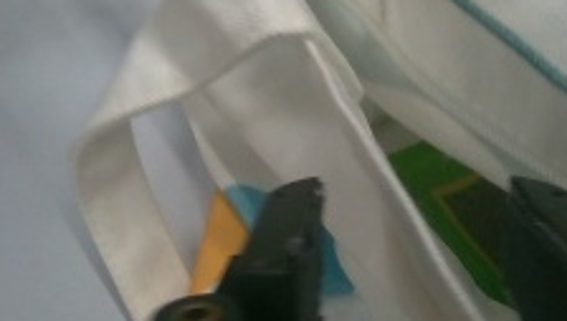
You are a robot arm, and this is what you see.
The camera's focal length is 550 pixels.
[request] Next, the distance between the spot at pixel [135, 271] and the spot at pixel [165, 264]. (Unit: millimetres) No need to be exact.
[reply] My estimate is 10 mm.
[request] In this image, which is closer: the spot at pixel [239, 29] or the spot at pixel [165, 264]?
[reply] The spot at pixel [239, 29] is closest.
[request] In this photo, does the spot at pixel [170, 279] lie less than 440 mm from the point the shot was taken from? Yes or no?
[reply] yes
[request] What margin of depth does the spot at pixel [67, 8] have over the spot at pixel [163, 188] (millimetres)? No need to be exact.
[reply] Roughly 64 mm farther from the camera.
